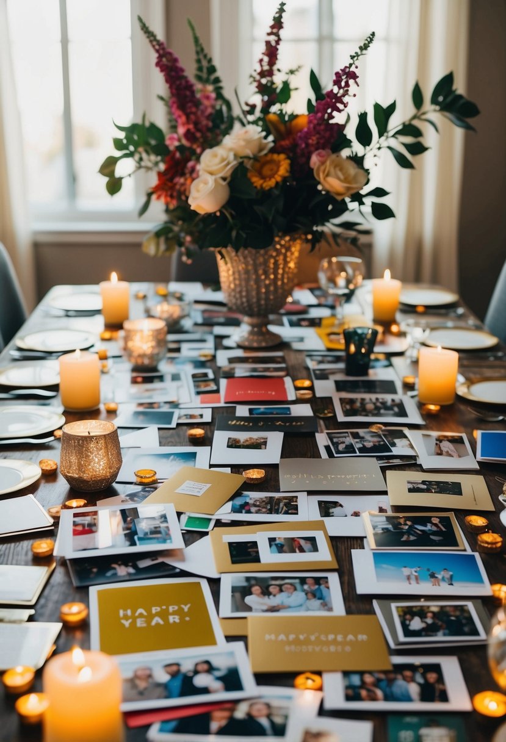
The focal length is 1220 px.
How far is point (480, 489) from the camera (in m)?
1.868
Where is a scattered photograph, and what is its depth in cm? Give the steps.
Position in the image: (401, 686)
Opposite edges: (325, 691), (464, 683)
Size in pixels = sqrt((464 - 325)^2 + (691 - 683)^2) = 139 px
Physical size: about 16.3 cm
Depth = focal length * physical size / size in pixels = 1220 * 16.3 / 139 = 143.1 cm
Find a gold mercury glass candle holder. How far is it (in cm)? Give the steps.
Position in the image: (90, 455)
Opposite edges: (89, 491), (91, 420)
Size in pixels = sqrt((91 - 89)^2 + (491 - 420)^2) = 71 px
Physical size: about 10.7 cm
Depth = focal length * physical size / size in pixels = 1220 * 10.7 / 71 = 183.9 cm
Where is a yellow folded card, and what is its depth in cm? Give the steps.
Position in the image: (317, 643)
Opposite edges: (248, 643), (385, 645)
Size in pixels = sqrt((385 - 248)^2 + (645 - 643)^2) = 137 px
Physical size: about 16.6 cm
Depth = focal length * physical size / size in pixels = 1220 * 16.6 / 137 = 147.8 cm
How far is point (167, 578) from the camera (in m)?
1.621
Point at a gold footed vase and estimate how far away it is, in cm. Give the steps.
Position in the image: (259, 285)
Opposite edges: (245, 346), (277, 237)
Size in pixels = sqrt((277 - 245)^2 + (346 - 237)^2) = 114 px
Physical size: about 24.1 cm
Depth = focal length * physical size / size in pixels = 1220 * 24.1 / 114 = 257.9 cm
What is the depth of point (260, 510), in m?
1.791
